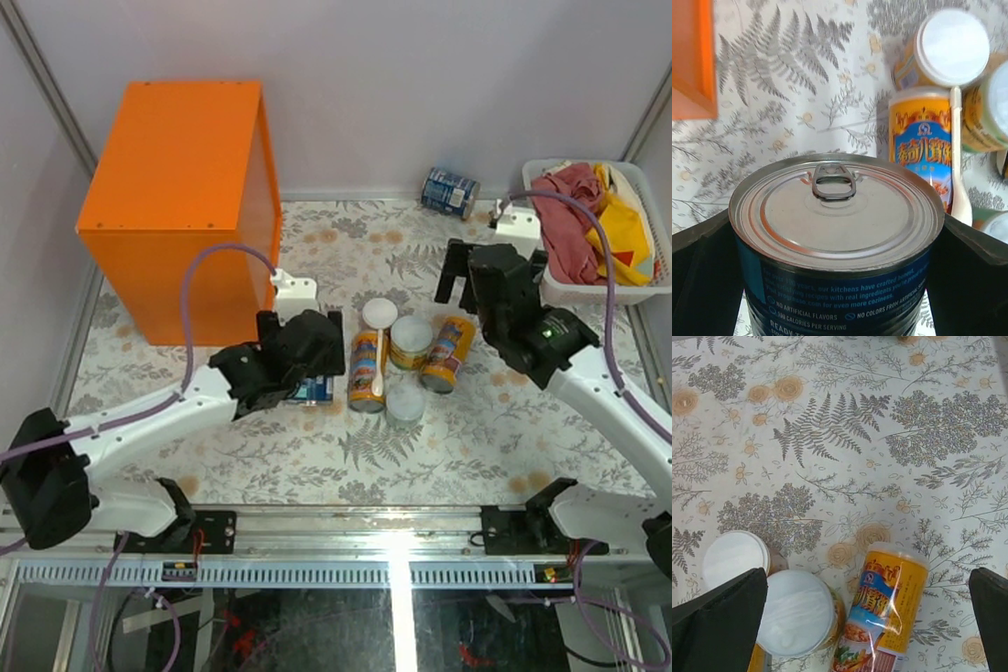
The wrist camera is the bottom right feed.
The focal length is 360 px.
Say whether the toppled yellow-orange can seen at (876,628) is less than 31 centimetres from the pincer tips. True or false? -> True.
